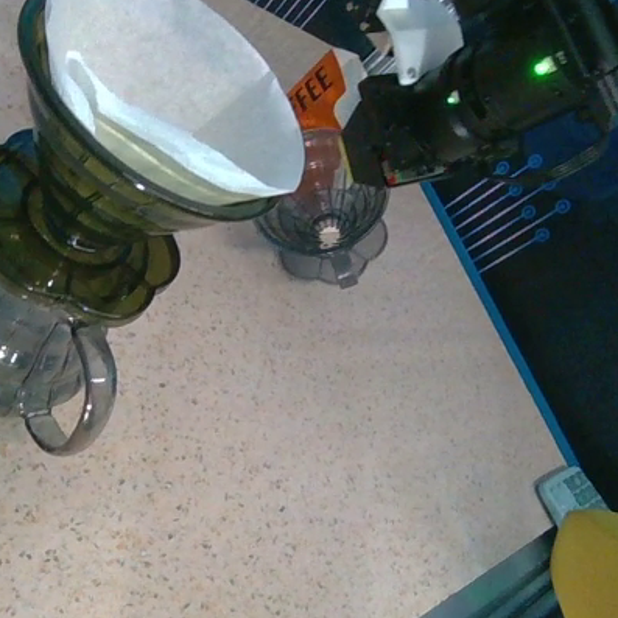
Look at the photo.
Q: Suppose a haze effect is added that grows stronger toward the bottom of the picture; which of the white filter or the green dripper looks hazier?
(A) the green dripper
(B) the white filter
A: A
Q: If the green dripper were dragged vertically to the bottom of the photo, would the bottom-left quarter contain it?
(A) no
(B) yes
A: B
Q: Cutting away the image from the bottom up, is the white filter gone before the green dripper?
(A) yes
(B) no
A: B
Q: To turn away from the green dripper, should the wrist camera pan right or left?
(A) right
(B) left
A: A
